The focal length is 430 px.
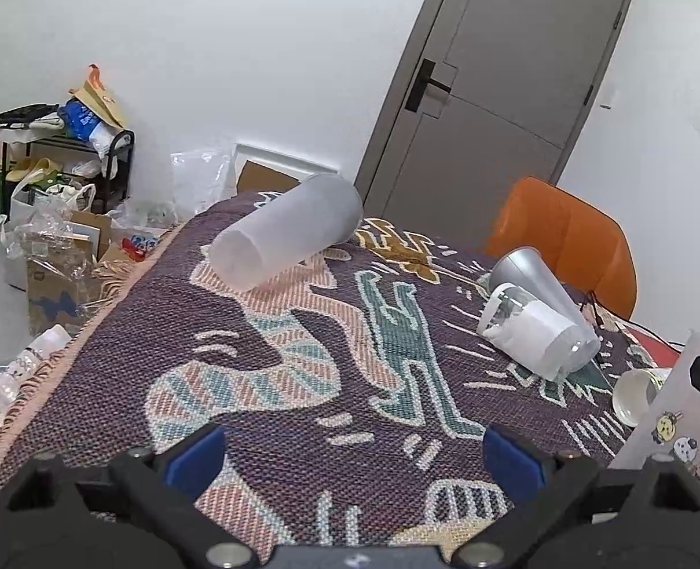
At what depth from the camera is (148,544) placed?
5.5cm

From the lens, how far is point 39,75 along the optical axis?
56.67 inches

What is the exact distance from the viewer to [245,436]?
231mm

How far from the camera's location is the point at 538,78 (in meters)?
1.640

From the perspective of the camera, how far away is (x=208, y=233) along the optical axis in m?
0.445

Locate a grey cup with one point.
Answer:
(526, 276)

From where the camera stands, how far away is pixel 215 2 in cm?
144.0

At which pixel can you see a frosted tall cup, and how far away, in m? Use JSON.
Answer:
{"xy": [286, 233], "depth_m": 0.382}

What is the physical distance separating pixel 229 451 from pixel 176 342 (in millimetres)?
97

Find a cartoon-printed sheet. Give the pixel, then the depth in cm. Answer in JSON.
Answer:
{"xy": [685, 427], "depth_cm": 15.5}

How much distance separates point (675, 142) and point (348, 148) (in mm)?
1308

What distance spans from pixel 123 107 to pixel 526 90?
1.756m

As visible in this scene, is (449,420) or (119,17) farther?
(119,17)

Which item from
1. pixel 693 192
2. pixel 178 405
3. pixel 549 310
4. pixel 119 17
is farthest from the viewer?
pixel 119 17

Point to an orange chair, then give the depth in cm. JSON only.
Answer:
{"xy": [564, 236], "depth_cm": 98.3}

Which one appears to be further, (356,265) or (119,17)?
(119,17)

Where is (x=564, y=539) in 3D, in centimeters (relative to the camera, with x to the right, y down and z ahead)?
(3.5, 4.1, 5.5)

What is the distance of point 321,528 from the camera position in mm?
191

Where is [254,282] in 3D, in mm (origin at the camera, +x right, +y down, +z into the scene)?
(-80, -2, 358)

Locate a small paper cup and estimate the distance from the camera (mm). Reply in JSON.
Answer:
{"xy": [636, 395], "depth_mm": 375}

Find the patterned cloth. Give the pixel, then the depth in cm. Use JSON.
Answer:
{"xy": [268, 380], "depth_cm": 28.0}

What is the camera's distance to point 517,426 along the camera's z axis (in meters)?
0.324

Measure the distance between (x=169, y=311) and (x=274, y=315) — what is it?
0.086m
